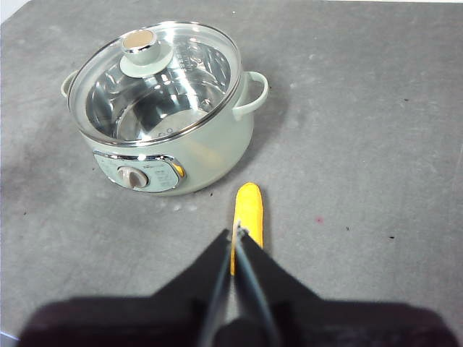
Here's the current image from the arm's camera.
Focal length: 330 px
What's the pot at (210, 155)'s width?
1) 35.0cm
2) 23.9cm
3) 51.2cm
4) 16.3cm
2
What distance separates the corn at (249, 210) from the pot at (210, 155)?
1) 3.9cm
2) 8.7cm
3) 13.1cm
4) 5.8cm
2
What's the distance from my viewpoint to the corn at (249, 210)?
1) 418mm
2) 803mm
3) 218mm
1
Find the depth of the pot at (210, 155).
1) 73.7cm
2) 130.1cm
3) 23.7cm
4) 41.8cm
4
